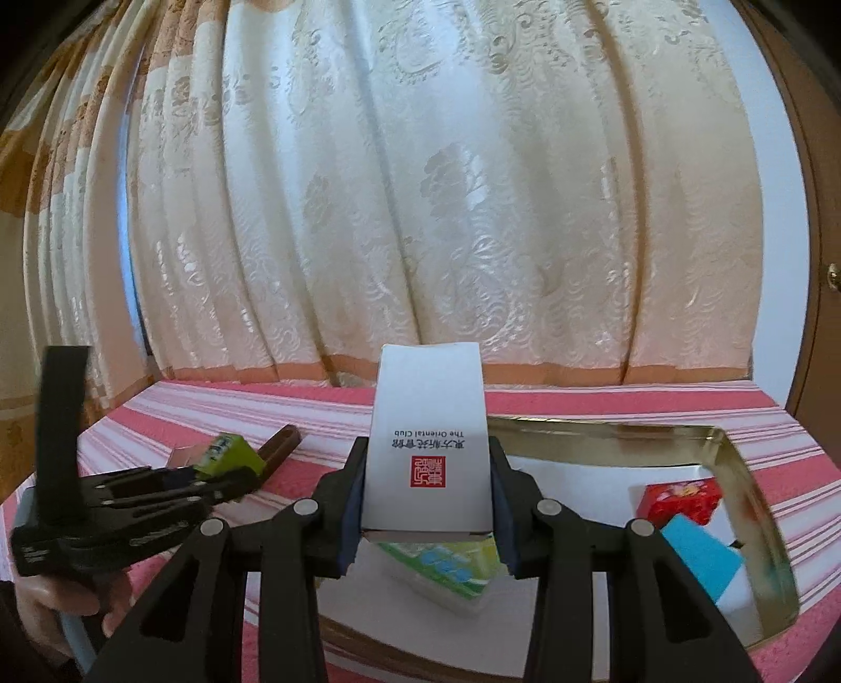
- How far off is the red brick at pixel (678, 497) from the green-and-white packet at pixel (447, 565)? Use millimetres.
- Close to 160 mm.
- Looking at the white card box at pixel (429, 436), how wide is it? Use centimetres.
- 3.9 cm wide.
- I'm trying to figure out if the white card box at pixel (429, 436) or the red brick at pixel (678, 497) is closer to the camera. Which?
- The white card box, it seems.
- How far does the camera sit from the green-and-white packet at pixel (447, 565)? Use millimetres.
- Close to 153 mm.
